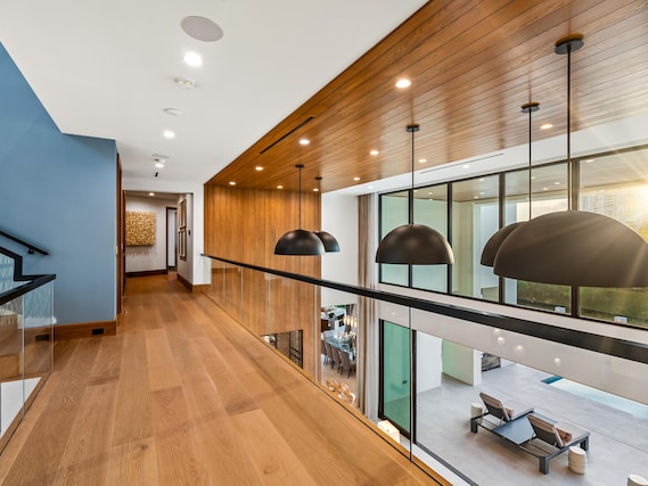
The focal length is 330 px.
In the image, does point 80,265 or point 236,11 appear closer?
point 236,11

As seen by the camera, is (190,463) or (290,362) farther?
(290,362)

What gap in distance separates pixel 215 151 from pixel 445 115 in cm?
354

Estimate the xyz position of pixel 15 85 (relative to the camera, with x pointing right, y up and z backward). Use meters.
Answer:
(-4.00, 2.04, -4.34)

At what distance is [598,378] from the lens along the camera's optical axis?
1.32 meters

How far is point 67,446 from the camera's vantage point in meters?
2.18

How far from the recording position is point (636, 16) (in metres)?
1.93

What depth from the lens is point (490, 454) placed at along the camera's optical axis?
633 centimetres

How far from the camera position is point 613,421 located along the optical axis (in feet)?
8.45

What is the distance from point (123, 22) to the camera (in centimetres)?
219

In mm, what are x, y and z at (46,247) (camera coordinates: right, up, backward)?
(-3707, -60, -4473)

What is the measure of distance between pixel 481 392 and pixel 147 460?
727 centimetres

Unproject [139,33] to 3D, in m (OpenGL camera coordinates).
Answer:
(-1.27, 1.45, -2.31)

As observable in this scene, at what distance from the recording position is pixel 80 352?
401cm

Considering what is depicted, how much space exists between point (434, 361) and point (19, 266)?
5.72 m

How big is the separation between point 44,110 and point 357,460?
220 inches

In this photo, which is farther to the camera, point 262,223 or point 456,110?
point 262,223

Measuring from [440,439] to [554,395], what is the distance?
2929 millimetres

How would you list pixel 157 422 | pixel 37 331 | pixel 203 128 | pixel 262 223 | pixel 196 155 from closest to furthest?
pixel 157 422, pixel 37 331, pixel 203 128, pixel 196 155, pixel 262 223

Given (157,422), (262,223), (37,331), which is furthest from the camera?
(262,223)

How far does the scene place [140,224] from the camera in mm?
11482

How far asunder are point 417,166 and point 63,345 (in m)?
6.07

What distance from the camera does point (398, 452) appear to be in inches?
82.5
